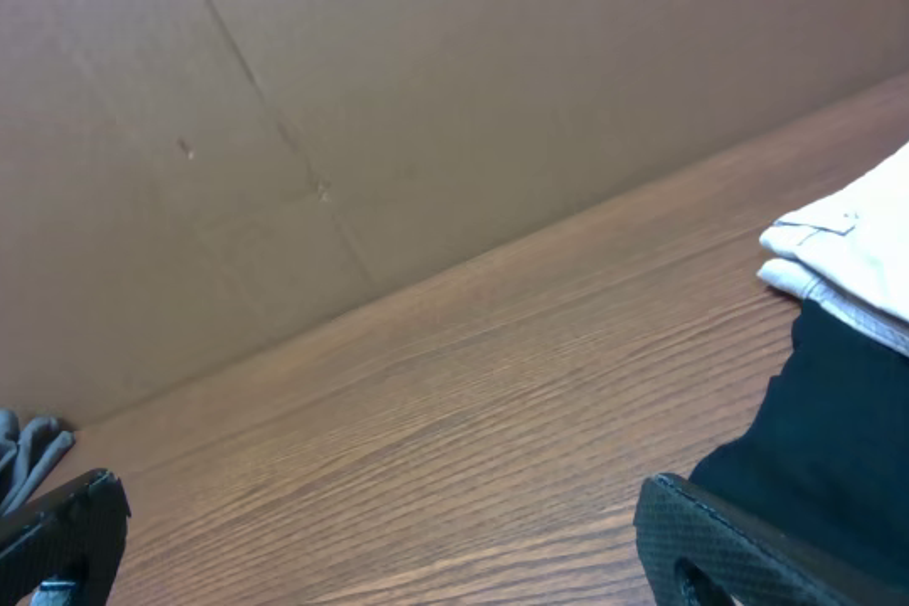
how far is the black garment located at 820,470 in front of gripper along the direction its pointing
I need it in cm.
12 cm

How big is the sideways gap from the hand to the black garment located at 820,470, and which way, in cm?
Right: 20 cm

